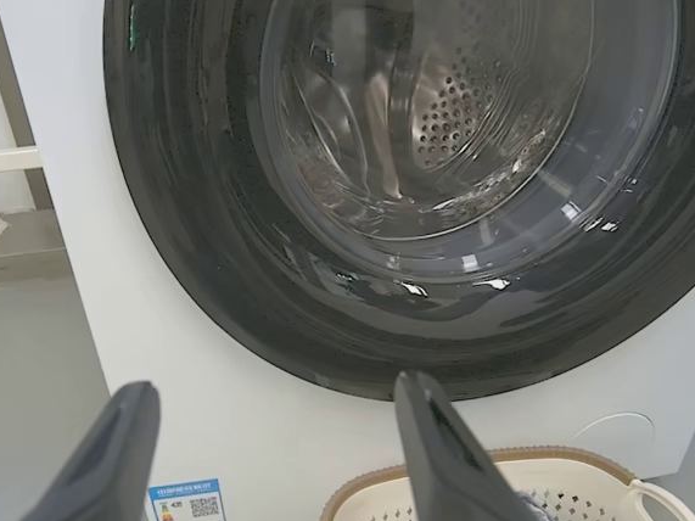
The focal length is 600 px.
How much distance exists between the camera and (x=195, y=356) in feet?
1.502

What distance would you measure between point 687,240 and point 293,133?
31.1 centimetres

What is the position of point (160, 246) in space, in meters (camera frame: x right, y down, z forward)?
(-0.122, -0.008, 0.383)

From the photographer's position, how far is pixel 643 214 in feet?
1.575

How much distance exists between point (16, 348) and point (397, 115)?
76.0 centimetres

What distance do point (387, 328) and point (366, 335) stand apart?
0.67 inches

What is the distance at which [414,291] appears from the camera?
0.476 metres

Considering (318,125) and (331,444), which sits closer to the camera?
(318,125)

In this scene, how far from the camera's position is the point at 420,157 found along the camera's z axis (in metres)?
0.483

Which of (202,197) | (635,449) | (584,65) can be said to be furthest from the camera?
(635,449)

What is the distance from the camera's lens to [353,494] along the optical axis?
1.709 feet

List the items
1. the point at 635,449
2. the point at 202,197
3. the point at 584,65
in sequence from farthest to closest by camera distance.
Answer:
the point at 635,449, the point at 584,65, the point at 202,197

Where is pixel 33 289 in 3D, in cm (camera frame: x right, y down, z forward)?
(-59.0, 5.5, 107.9)

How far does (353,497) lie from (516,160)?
31.8cm

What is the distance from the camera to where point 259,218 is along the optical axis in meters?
0.412

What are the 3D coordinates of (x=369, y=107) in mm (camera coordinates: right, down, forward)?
(16, -113, 456)

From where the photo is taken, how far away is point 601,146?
1.584 feet

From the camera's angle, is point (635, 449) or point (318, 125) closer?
point (318, 125)

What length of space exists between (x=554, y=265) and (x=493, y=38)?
0.182 m

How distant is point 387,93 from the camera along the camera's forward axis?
1.495 feet

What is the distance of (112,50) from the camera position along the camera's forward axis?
1.084 feet

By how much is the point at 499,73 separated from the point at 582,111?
0.072 meters

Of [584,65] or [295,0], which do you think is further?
[584,65]
